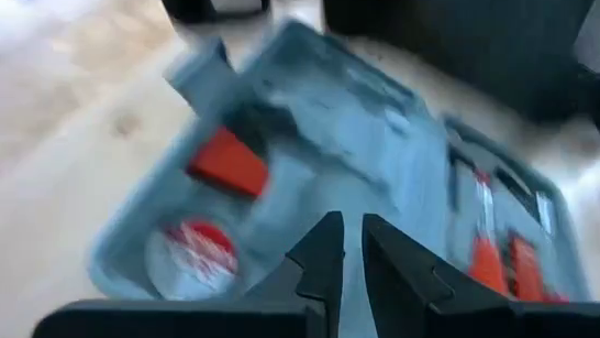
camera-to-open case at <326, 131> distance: 22.6 cm
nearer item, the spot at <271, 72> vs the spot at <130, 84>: the spot at <130, 84>
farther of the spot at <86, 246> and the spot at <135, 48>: the spot at <135, 48>
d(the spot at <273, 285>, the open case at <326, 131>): 17.1 cm
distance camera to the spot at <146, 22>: 22.6 cm
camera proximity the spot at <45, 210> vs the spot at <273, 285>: the spot at <273, 285>
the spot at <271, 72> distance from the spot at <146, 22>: 8.4 cm
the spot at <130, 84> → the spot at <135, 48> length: 2.9 cm
